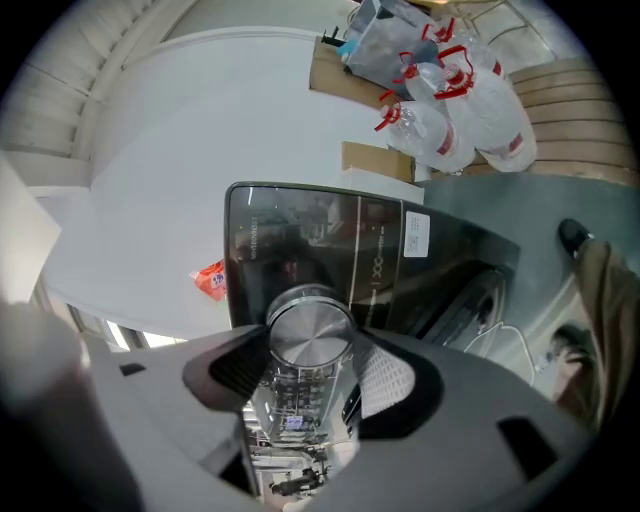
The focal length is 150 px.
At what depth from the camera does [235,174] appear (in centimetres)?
69.8

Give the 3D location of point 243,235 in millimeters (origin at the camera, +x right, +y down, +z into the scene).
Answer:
(-49, -14, 100)

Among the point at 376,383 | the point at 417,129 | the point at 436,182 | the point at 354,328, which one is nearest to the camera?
the point at 376,383

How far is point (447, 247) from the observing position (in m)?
0.13

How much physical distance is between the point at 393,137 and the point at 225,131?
85.7 centimetres

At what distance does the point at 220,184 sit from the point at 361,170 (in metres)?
0.72

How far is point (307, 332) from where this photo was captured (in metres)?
0.09

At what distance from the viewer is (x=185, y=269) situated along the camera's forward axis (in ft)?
2.47

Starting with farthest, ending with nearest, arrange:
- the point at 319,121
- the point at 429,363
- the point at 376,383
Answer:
1. the point at 319,121
2. the point at 376,383
3. the point at 429,363

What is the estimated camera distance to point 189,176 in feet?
2.08

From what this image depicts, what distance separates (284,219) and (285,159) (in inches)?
32.16

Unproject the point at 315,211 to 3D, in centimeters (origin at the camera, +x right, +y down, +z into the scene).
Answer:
(0.1, -3.1, 10.3)

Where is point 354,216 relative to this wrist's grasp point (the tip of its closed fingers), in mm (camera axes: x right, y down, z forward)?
(37, -82, 2)

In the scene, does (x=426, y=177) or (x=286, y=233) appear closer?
(x=286, y=233)

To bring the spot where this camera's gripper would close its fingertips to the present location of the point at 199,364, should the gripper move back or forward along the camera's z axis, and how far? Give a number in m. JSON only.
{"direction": "back", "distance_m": 0.066}

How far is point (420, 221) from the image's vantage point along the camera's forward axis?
119mm

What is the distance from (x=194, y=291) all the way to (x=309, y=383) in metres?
1.02

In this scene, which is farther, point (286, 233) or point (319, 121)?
point (319, 121)

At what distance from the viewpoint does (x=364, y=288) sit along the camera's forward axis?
0.396 ft

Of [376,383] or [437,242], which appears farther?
[437,242]

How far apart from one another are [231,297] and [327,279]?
72mm

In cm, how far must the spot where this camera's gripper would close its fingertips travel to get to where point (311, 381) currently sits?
6.0

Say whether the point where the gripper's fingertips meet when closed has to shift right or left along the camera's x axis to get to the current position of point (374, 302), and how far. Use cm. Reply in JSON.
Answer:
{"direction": "right", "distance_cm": 5.9}

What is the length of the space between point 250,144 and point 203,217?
0.47m

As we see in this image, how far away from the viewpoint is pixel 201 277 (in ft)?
1.33

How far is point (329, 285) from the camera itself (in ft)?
0.34

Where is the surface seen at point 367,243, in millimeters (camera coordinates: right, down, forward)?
(42, -10, 114)
